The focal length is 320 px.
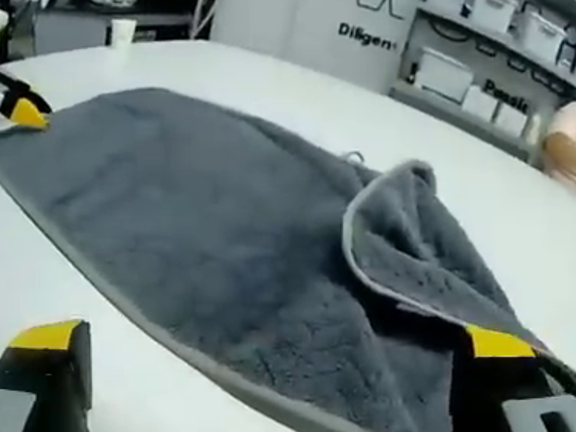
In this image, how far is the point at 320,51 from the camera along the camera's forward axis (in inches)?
97.51

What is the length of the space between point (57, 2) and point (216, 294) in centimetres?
361.1

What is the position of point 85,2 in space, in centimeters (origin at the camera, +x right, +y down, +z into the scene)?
(-183.2, -191.0, 201.9)

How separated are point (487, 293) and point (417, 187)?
0.12m

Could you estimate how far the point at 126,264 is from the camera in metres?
0.19

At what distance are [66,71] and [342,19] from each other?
94.91 inches

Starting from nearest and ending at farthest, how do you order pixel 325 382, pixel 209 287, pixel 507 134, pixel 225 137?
pixel 325 382 < pixel 209 287 < pixel 225 137 < pixel 507 134

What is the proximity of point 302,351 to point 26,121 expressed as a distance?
0.37 meters

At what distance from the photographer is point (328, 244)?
0.886 feet

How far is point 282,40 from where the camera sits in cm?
245.7

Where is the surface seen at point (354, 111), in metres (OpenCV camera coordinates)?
(0.155, -0.236, 0.700)

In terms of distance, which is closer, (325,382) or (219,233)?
(325,382)

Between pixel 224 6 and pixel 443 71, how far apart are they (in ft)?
6.23

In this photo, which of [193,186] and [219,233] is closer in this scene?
[219,233]

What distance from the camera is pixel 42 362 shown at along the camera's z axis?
0.215 feet

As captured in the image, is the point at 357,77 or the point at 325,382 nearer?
the point at 325,382

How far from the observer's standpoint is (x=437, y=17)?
199.8 cm

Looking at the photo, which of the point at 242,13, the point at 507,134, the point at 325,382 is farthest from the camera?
the point at 242,13

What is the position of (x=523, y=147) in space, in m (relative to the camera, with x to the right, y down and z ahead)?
(1.665, -0.420, 1.795)

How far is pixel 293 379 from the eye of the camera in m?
0.16

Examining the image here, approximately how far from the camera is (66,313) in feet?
0.51

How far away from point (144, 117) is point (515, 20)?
7.512 ft

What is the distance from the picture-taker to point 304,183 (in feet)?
1.14
